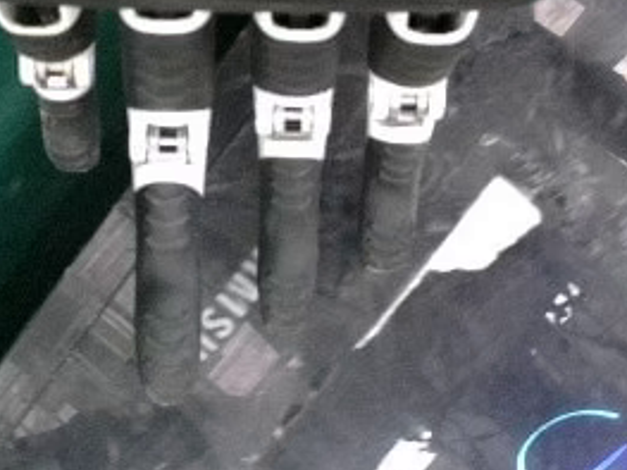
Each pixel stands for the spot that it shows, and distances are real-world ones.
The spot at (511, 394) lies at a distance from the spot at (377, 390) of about 3.0 cm.
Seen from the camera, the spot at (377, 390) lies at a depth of 20.6 cm.
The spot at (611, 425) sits 20.1 cm from the camera.
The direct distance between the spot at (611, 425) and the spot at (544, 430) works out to 1.5 cm.
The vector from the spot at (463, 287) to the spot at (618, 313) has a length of 3.6 cm.
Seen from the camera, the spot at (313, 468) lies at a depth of 21.2 cm.
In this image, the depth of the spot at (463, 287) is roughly 20.1 cm.
